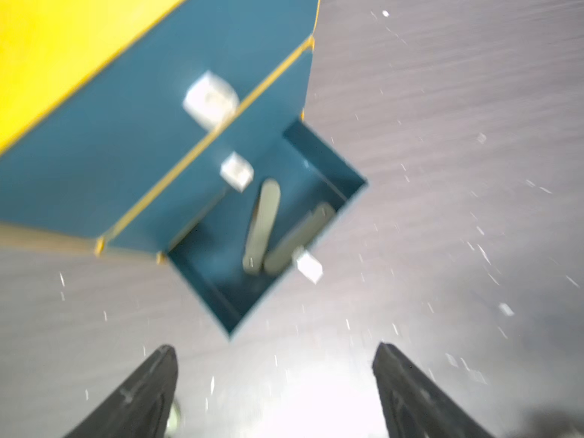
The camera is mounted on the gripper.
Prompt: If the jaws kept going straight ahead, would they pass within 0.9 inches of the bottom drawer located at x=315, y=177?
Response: Nope.

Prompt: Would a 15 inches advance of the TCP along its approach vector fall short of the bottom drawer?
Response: Nope.

